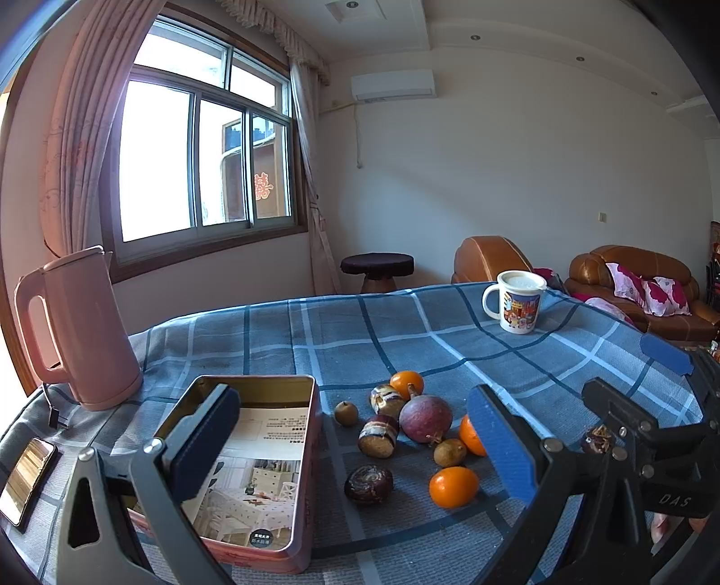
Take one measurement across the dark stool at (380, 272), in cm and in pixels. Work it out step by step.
Real size ≈ 51.8 cm
Opposite edges: (347, 273), (413, 272)
Size in pixels = √((413 − 347)² + (273 − 272)²) = 66 px
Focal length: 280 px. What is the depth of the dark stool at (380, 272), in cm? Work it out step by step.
Distance = focal length × real size ÷ size in pixels = 280 × 51.8 ÷ 66 = 219.8 cm
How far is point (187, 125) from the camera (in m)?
1.087
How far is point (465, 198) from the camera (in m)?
2.178
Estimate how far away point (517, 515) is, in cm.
13.9
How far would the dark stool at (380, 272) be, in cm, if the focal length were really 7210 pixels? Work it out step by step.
Distance = focal length × real size ÷ size in pixels = 7210 × 51.8 ÷ 66 = 5658.8 cm
